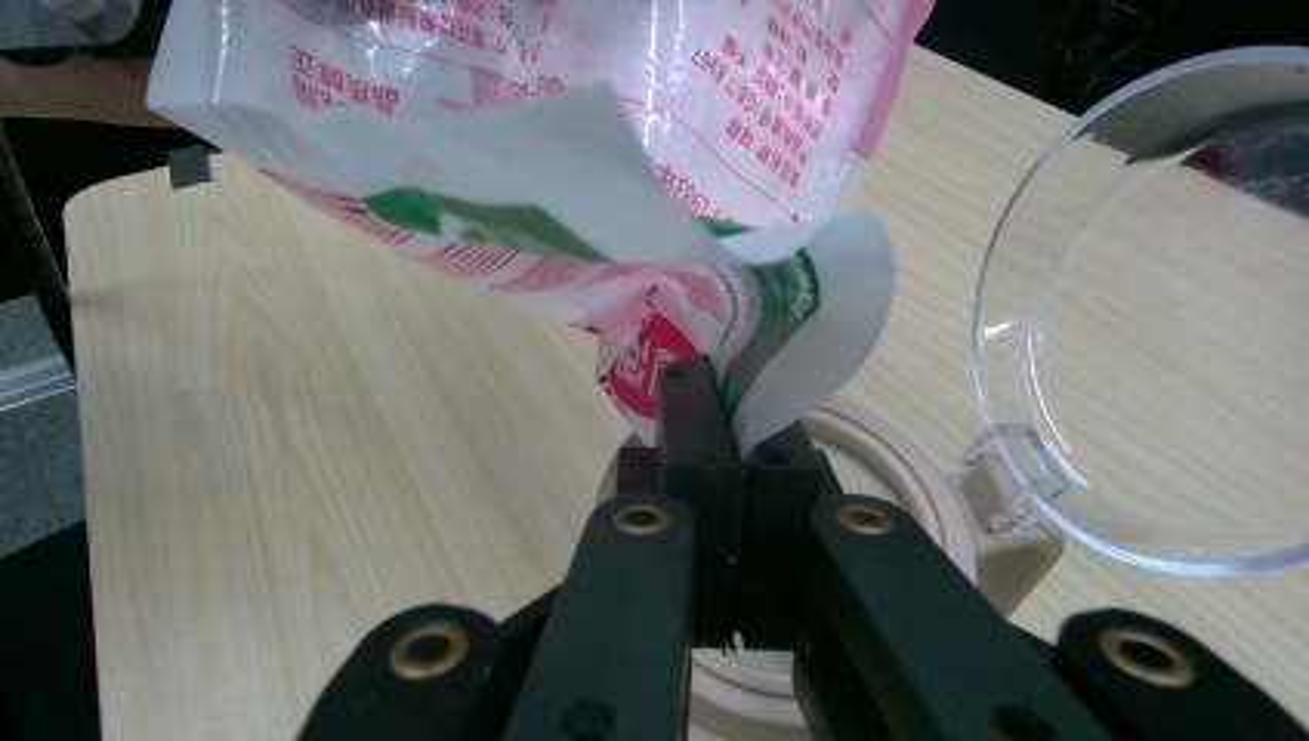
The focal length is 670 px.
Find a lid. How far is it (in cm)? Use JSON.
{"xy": [1143, 307], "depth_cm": 32.7}
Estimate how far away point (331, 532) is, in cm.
24.2
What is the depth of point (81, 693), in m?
0.31
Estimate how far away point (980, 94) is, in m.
0.49
